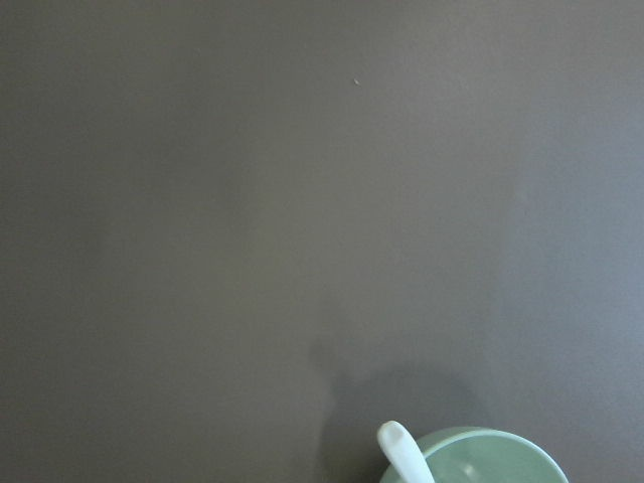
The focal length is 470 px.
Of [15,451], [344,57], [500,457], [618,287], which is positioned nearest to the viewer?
[15,451]

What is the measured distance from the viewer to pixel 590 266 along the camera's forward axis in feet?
1.177

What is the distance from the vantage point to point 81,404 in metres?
0.275

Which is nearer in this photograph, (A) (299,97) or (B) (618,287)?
(A) (299,97)

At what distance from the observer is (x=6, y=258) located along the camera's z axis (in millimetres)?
272

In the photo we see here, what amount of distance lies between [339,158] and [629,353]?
0.889 ft

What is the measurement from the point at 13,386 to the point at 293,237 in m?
0.185

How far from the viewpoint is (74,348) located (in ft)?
0.907

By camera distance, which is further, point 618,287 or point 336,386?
point 618,287

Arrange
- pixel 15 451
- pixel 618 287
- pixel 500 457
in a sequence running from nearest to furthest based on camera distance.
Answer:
pixel 15 451 < pixel 500 457 < pixel 618 287

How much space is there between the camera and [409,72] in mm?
336

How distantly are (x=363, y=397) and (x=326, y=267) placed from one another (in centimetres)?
9.1

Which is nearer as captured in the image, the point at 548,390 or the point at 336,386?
the point at 336,386

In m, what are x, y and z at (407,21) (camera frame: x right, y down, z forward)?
(0.061, -0.161, 0.339)

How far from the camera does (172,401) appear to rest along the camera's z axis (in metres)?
0.286

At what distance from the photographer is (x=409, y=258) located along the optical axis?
0.326 metres

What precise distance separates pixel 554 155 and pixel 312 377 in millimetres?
247

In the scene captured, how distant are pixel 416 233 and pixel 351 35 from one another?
14.6 centimetres

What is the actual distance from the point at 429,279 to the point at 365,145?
0.103 m

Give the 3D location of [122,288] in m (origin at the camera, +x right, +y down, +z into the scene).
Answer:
(-0.122, 0.027, 0.284)

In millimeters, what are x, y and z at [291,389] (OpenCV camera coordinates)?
(-20, 94, 303)

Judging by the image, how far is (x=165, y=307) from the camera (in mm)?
289

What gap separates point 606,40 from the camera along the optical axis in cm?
37.8
